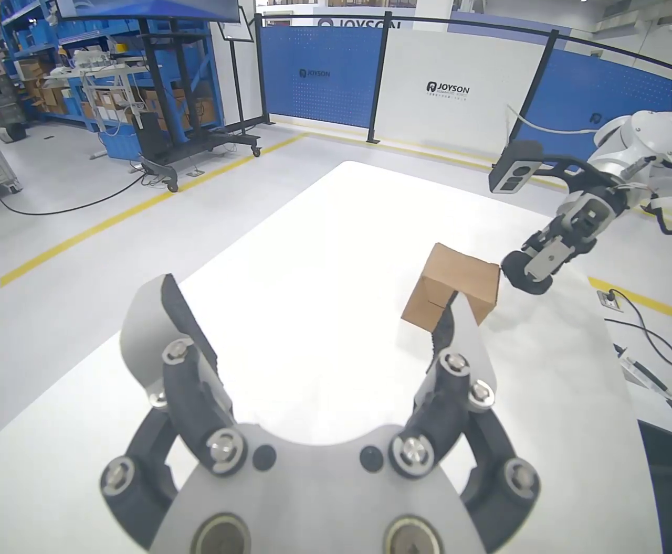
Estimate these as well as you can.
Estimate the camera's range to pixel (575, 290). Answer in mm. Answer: Looks like 412mm.
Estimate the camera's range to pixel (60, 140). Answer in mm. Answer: Looks like 2797mm.
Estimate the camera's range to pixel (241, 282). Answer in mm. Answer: Looks like 362mm.
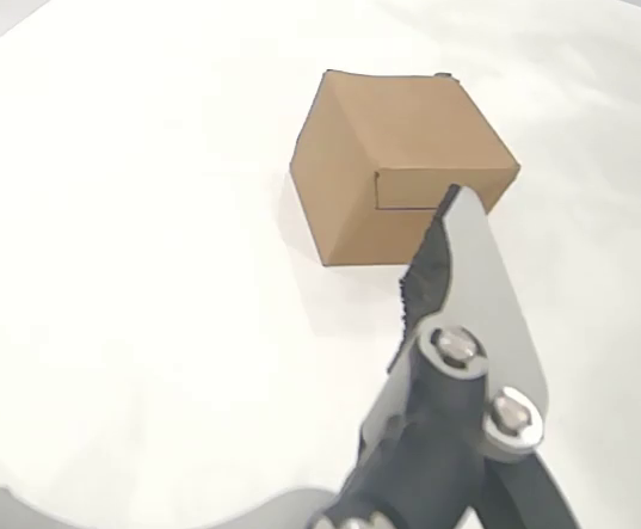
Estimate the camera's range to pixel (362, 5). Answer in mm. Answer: Looks like 561mm.
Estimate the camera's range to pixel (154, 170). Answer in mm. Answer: Looks like 354mm.
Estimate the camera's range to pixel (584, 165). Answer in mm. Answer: Looks like 484mm.
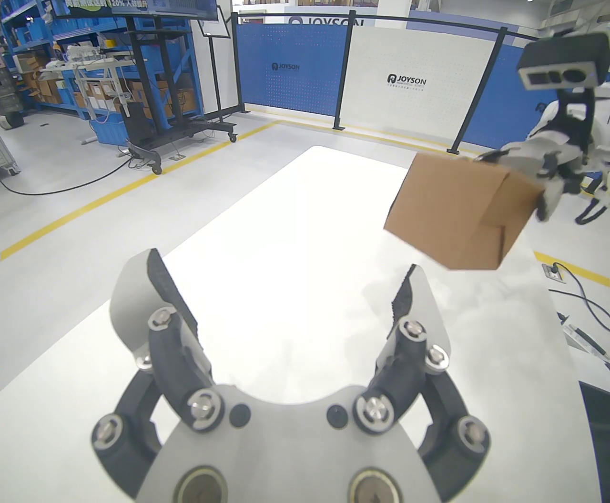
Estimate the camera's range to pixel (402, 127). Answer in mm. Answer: Looks like 2657mm.
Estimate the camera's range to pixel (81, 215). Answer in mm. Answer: Looks like 1431mm.
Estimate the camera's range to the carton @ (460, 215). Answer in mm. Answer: Looks like 178mm.
